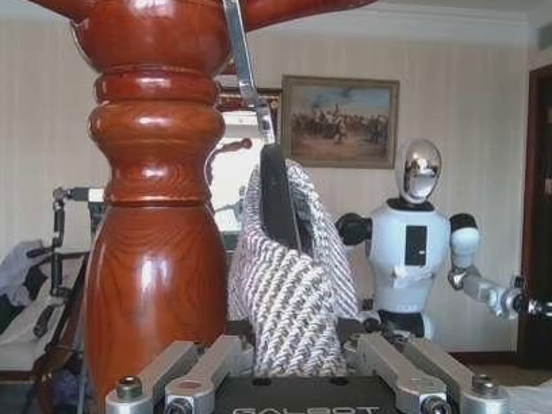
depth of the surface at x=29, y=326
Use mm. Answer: about 2806 millimetres
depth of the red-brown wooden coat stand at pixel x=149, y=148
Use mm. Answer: about 266 millimetres
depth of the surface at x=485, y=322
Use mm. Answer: about 3885 millimetres
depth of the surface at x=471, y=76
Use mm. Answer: about 3801 millimetres
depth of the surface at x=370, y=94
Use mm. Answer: about 3688 millimetres
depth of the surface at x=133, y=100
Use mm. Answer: about 265 millimetres
